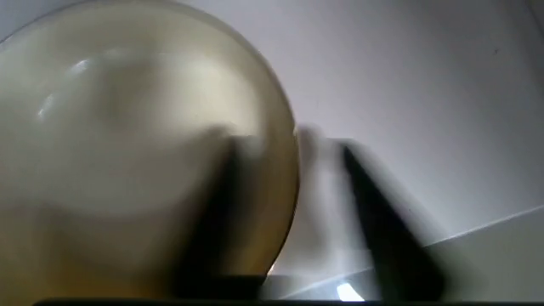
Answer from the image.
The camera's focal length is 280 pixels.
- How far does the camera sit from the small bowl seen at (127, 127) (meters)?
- 0.144 meters
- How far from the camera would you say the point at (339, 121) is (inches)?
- 6.6 inches
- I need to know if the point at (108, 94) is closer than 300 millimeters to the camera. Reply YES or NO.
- YES
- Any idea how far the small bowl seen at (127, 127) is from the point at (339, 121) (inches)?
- 4.6 inches
